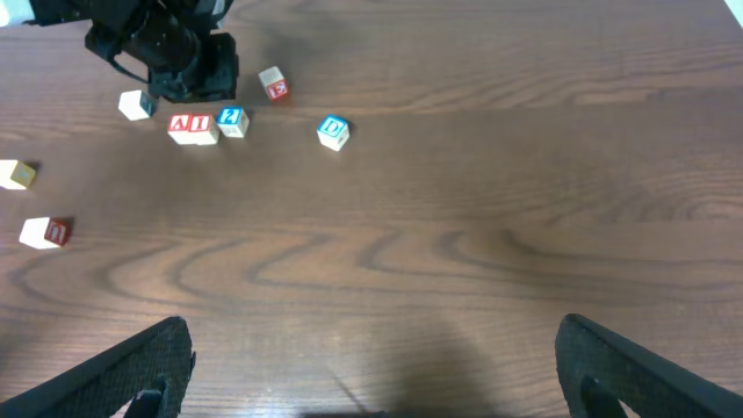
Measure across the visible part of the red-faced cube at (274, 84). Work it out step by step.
Actual span: about 4.3 cm
Edge pixels: (267, 69), (281, 97)
Span in the image = sqrt((281 - 267)^2 + (97 - 69)^2) = 31 px
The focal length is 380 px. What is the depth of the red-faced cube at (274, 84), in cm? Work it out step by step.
Distance from the camera = focal length * actual span / span in the image = 380 * 4.3 / 31 = 52.7 cm
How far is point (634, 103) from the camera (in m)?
0.51
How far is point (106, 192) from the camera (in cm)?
51.6
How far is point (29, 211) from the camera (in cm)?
51.2
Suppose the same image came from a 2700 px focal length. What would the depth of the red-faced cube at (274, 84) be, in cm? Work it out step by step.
Distance from the camera = focal length * actual span / span in the image = 2700 * 4.3 / 31 = 374.5 cm
